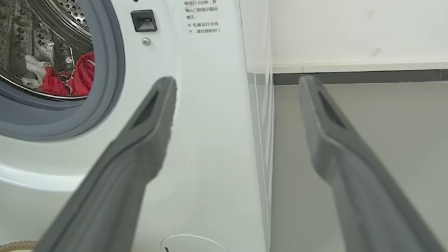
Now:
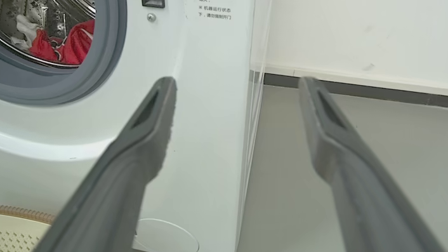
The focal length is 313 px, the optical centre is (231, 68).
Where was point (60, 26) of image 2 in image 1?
[68, 59]
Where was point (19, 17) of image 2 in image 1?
[28, 57]
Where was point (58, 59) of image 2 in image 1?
[69, 92]
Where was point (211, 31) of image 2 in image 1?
[204, 45]
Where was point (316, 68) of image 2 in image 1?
[325, 60]
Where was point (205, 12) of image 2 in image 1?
[194, 29]
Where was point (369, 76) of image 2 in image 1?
[379, 61]
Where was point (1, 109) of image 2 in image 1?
[21, 148]
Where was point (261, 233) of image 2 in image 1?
[292, 234]
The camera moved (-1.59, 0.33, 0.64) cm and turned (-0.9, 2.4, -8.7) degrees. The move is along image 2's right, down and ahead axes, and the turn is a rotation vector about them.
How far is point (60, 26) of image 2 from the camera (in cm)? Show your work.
In image 1: (68, 59)
Lens distortion: small
Corrected for the turn = (68, 59) rotated by (0.9, -2.4, 8.7) degrees = (55, 28)
Parallax in x = 55 - 60 = -5 px, too small to triangulate
Depth by eye: about 58.0 cm
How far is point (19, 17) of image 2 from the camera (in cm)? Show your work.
In image 1: (28, 57)
Lens distortion: small
Corrected for the turn = (28, 57) rotated by (0.9, -2.4, 8.7) degrees = (13, 19)
Parallax in x = 13 - 19 = -6 px, too small to triangulate
Depth by eye: about 55.9 cm
